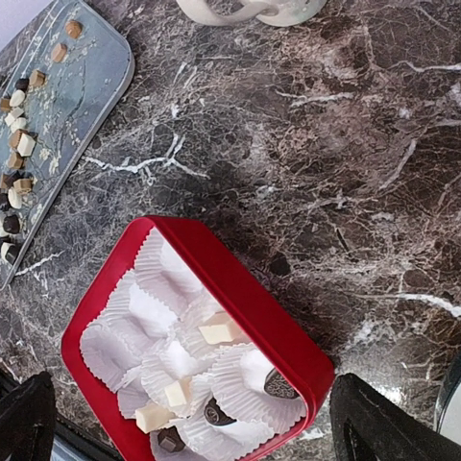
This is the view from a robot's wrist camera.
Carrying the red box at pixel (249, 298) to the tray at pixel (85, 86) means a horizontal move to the left in the frame.
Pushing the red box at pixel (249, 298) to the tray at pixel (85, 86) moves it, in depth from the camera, farther
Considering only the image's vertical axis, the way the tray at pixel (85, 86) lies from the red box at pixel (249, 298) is up.
